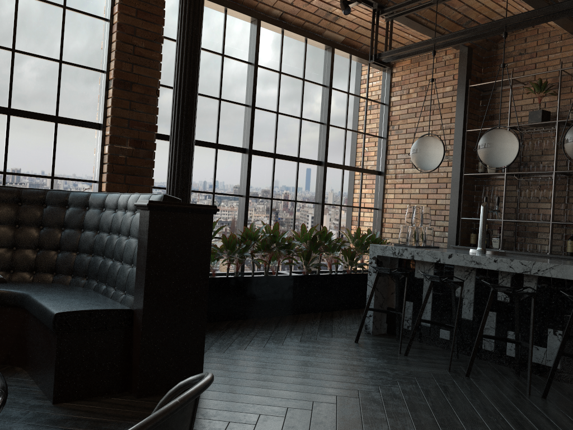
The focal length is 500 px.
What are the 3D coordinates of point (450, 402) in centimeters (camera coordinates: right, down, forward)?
(104, 119, 316)

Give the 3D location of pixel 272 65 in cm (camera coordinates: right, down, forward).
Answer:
(-17, -184, 612)

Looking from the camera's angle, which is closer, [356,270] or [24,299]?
[24,299]

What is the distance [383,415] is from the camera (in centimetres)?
288

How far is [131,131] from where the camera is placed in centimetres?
481

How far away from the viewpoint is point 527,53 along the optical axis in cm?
626

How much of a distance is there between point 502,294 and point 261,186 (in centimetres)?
303

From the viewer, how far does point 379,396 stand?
318cm

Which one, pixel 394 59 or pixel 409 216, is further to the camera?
pixel 394 59

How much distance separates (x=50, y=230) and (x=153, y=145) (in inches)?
58.4

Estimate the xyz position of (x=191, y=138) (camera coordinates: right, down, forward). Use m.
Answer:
(-0.76, -0.62, 3.98)

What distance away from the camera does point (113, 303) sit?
3078mm

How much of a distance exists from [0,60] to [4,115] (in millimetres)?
463

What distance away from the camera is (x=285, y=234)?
570 cm

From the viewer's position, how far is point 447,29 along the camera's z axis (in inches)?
240

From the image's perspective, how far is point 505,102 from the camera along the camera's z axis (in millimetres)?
6439

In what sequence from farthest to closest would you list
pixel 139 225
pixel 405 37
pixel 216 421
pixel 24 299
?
pixel 405 37 > pixel 24 299 > pixel 139 225 > pixel 216 421

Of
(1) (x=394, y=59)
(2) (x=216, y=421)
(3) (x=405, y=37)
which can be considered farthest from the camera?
(3) (x=405, y=37)

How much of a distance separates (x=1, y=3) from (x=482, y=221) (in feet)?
15.2

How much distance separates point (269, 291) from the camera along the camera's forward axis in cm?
547

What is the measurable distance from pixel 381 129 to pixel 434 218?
162 centimetres

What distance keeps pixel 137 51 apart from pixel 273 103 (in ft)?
6.07

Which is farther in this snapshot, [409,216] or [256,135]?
[256,135]
